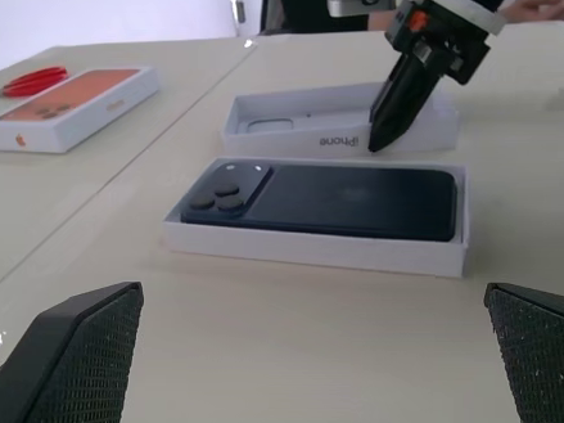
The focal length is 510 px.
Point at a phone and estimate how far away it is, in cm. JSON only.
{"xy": [287, 198], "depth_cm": 30.9}
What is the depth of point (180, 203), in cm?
32.6
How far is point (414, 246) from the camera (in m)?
0.259
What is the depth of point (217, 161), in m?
0.367
